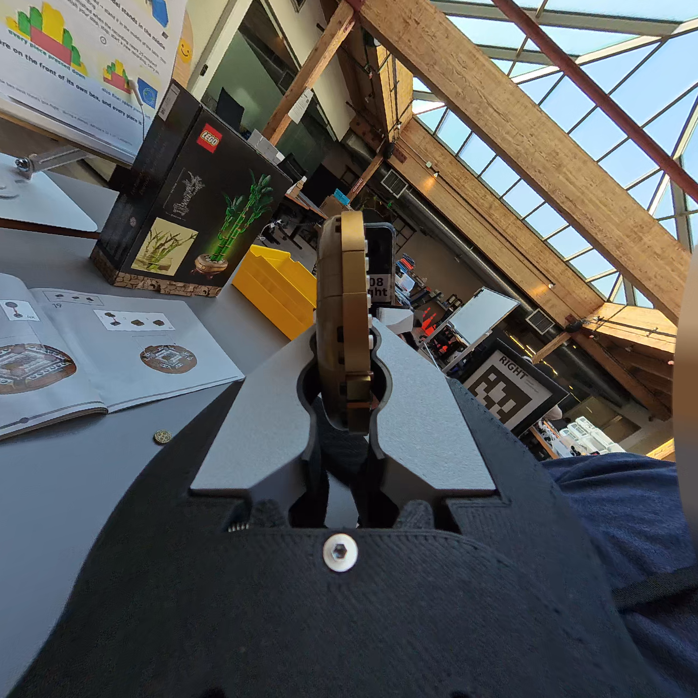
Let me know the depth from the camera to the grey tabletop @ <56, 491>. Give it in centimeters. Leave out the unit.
21.9
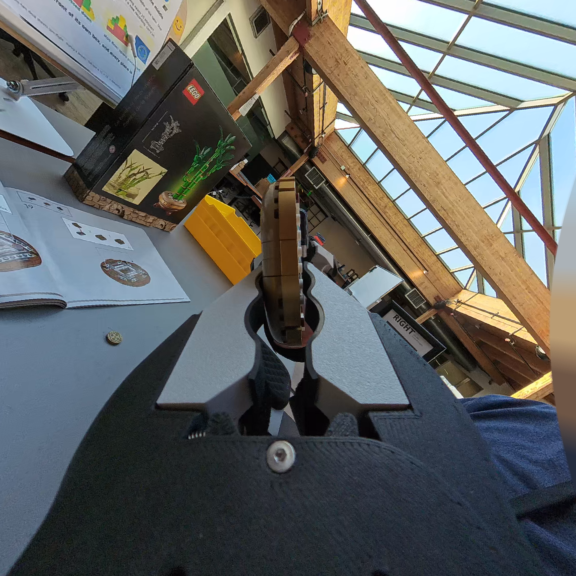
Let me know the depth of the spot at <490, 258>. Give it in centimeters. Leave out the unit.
411.3
